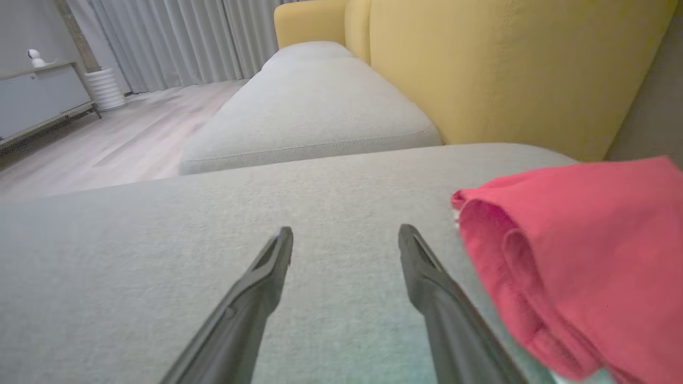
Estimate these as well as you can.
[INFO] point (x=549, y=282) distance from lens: 12 cm
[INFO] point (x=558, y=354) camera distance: 12 cm
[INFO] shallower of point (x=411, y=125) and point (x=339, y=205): point (x=339, y=205)
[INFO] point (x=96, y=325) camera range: 17 cm
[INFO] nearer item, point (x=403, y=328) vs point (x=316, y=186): point (x=403, y=328)
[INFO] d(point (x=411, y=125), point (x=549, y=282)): 47 cm
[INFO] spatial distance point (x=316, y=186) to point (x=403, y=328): 18 cm
